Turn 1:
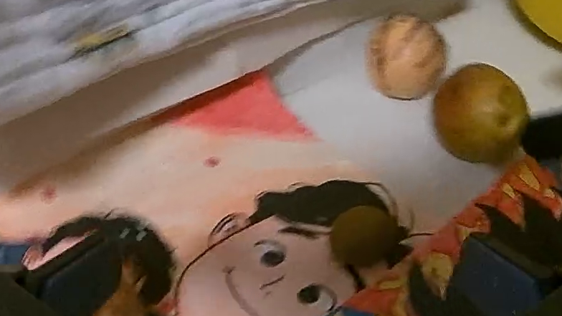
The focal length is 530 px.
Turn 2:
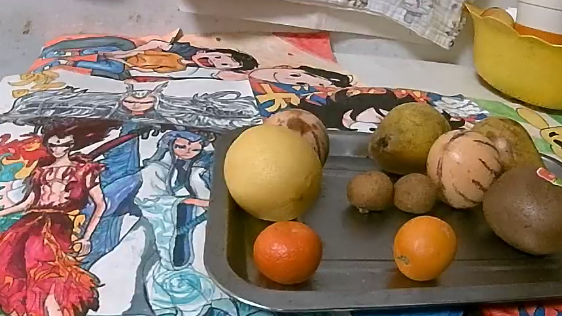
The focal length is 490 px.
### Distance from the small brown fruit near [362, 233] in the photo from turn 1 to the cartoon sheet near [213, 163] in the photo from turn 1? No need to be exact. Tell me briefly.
Somewhere around 106mm.

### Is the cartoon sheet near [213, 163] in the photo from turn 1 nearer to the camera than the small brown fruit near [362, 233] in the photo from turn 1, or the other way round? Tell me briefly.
The small brown fruit.

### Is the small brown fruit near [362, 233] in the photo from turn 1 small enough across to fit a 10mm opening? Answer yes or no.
No.

